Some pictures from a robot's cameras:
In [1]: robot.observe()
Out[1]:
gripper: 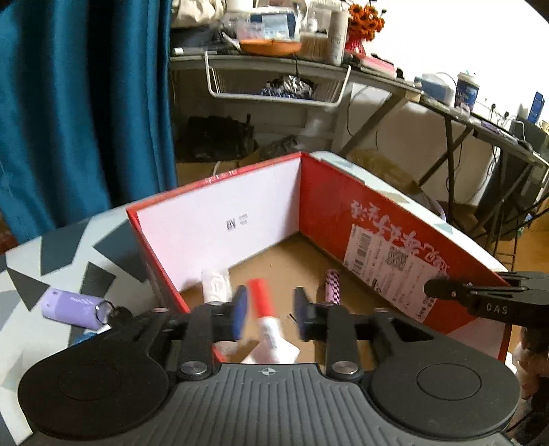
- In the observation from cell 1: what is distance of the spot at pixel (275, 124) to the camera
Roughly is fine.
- Approx. 1113 mm.
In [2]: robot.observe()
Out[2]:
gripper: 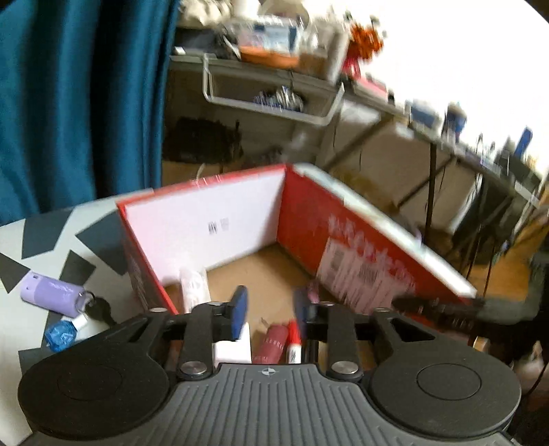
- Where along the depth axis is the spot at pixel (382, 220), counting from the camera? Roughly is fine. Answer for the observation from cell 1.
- Approx. 255 mm.
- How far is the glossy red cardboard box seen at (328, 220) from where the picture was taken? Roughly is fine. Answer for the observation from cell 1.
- Approx. 315 mm.
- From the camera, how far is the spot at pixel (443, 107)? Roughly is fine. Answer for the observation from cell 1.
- Approx. 544 mm.
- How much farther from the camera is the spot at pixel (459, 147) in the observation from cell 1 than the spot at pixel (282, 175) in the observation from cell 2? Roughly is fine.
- 852 mm.
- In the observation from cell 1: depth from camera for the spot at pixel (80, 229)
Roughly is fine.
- Approx. 346 mm.
